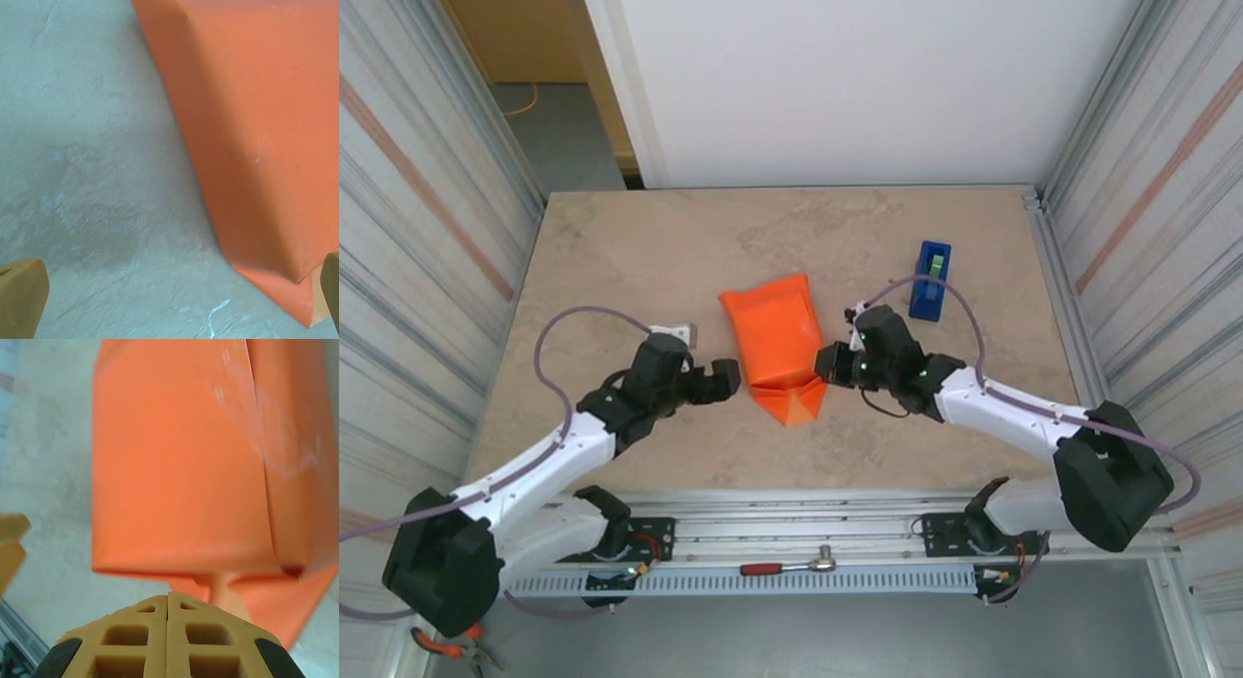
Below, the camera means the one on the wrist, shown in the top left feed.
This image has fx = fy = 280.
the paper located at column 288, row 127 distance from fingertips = 104 millimeters
